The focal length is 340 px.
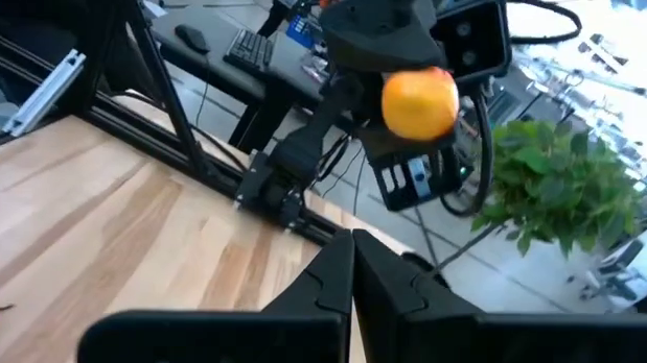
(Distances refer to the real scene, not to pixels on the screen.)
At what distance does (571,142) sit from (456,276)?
280.3 centimetres

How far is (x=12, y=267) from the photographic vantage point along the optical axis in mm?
339

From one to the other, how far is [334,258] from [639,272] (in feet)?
19.995

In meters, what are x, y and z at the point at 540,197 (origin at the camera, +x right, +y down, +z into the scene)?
(0.268, 0.020, 0.418)

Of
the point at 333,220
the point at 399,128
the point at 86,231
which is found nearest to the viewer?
the point at 399,128

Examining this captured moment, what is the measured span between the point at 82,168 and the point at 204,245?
0.208 meters

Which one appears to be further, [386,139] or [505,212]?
[505,212]

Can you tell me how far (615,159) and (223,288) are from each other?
1.757ft

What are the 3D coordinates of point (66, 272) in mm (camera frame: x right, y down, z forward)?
(-281, 100, 365)

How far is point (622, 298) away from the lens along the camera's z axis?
14.643ft

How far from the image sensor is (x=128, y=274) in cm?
40.2

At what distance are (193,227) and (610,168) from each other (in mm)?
570

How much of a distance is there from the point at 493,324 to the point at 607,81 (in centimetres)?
513.1

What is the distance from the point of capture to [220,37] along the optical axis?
1.102 m

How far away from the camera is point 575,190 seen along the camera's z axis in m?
0.410

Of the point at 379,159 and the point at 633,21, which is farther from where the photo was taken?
the point at 633,21

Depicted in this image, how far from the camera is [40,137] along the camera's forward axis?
0.487 metres

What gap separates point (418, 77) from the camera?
0.447ft

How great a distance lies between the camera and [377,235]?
826 millimetres

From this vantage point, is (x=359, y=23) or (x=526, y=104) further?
(x=526, y=104)

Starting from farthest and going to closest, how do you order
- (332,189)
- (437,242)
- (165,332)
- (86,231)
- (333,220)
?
1. (437,242)
2. (332,189)
3. (333,220)
4. (86,231)
5. (165,332)

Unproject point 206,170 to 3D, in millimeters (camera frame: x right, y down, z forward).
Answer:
(-210, -20, 608)

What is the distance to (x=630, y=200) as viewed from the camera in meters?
0.415
